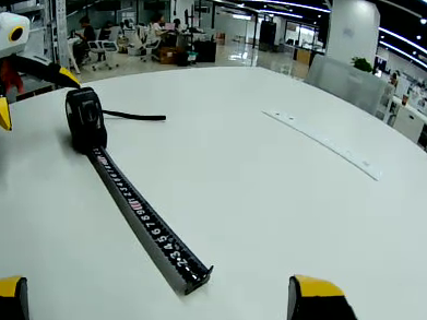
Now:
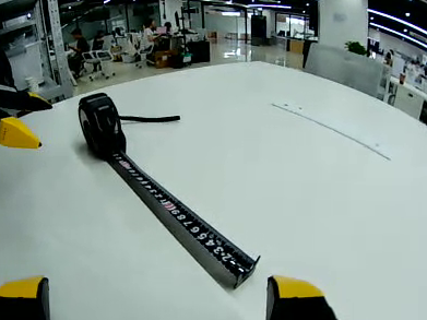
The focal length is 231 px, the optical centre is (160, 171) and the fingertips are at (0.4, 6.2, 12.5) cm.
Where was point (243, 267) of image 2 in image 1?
[196, 274]
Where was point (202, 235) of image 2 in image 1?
[162, 238]
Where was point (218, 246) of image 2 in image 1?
[176, 250]
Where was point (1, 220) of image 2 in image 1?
out of view
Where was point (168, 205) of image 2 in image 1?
[135, 205]
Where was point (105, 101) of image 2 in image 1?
[90, 95]
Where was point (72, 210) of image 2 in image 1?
[46, 201]
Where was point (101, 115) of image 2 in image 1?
[84, 109]
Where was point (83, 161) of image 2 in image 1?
[65, 153]
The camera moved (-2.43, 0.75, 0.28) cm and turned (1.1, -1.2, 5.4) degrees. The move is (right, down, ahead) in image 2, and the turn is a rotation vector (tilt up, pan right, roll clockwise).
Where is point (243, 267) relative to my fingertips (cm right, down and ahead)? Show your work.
In image 1: (196, 274)
Lens distortion: too large to triangulate
Depth by eye: about 15.5 cm
Right of the camera: about 6.2 cm
Down from the camera: about 7.2 cm
From the fingertips = (right, down, depth) - fingertips = (6.2, 7.2, 15.5) - (0.4, 6.2, 12.5) = (5.8, 1.0, 3.0) cm
Between the fingers? no
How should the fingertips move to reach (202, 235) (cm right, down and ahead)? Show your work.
In image 1: (162, 238)
Lens distortion: small
With the camera's turn undone = (162, 238) rotated by (-1.1, 1.2, -5.4) degrees = (173, 242)
Parallax in x = 173 - 202 = -29 px
Pixels from centre = 173 - 160 = 13 px
Depth = (focal length * move right - pixels from centre * move ahead) / parallax = (231 * (-2.43) - 13 * 0.28) / (-29) = (-561.33 - 3.64) / (-29) = -564.97 / (-29) = 19.5 cm
Right of the camera: about 3.7 cm
Down from the camera: about 5.6 cm
From the fingertips = (right, down, depth) - fingertips = (3.7, 5.6, 19.5) - (0.4, 6.2, 12.5) = (3.3, -0.6, 7.0) cm
Between the fingers? no
